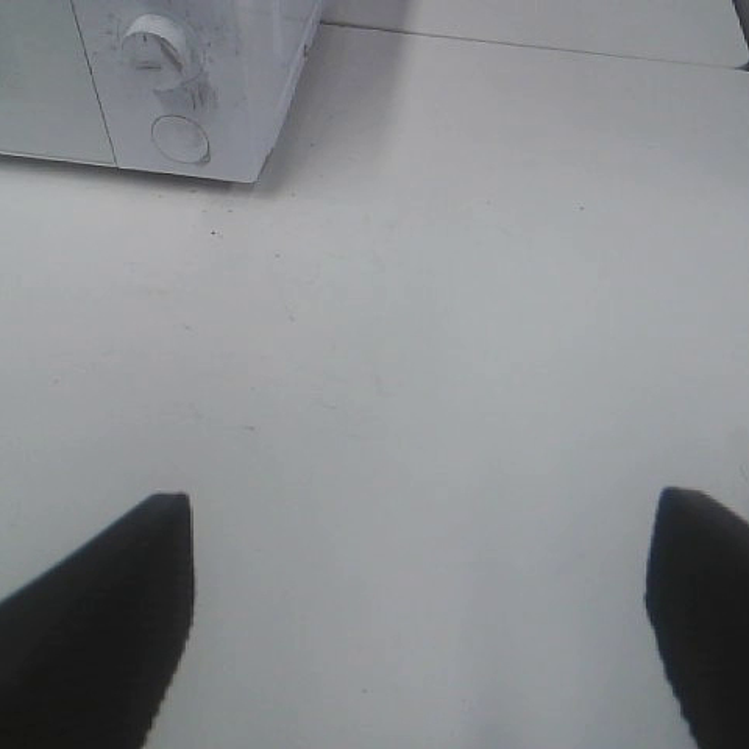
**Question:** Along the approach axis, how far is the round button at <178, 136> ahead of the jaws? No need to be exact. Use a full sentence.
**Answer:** In the gripper's forward direction, the gap from the tips to the round button at <178, 136> measures 41 centimeters.

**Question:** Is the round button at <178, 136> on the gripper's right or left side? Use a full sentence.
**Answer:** Horizontally, the round button at <178, 136> is offset from the gripper to the left.

